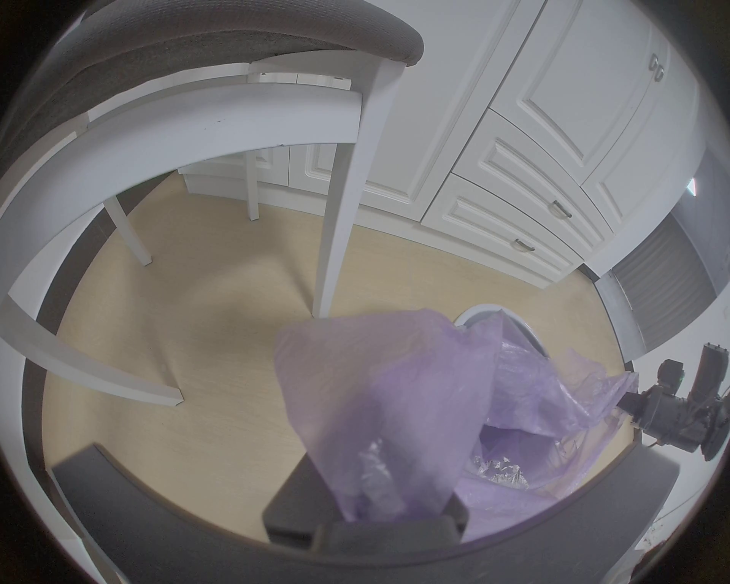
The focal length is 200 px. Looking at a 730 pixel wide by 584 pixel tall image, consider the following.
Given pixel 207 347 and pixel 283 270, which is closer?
pixel 207 347

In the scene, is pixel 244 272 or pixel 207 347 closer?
pixel 207 347

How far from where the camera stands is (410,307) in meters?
0.50

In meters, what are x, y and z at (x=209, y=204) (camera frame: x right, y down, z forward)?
(-0.500, -0.284, 0.499)

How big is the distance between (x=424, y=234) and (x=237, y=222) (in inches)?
22.81

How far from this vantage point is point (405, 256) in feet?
1.97

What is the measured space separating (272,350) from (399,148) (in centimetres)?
52.2

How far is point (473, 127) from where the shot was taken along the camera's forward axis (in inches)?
12.73

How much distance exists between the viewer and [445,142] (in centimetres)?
36.7

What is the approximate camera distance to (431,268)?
606mm

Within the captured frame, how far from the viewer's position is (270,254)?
0.47 m

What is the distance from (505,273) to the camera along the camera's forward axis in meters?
0.73

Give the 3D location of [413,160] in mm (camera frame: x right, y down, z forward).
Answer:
(118, -322, 415)

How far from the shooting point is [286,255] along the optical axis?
477 mm

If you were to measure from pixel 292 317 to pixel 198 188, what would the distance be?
58.2 cm

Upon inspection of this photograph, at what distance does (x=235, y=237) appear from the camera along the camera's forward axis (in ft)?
1.52

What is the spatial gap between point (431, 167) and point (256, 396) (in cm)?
62.6

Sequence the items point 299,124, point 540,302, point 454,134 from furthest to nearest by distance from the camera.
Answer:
point 540,302 > point 454,134 > point 299,124

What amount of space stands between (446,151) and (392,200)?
0.633ft

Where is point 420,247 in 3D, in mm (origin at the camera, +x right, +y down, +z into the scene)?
(189, -155, 648)

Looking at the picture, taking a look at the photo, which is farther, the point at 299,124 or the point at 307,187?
the point at 307,187

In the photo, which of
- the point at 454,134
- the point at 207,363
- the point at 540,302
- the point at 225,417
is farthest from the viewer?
the point at 540,302

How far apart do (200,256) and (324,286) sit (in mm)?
376
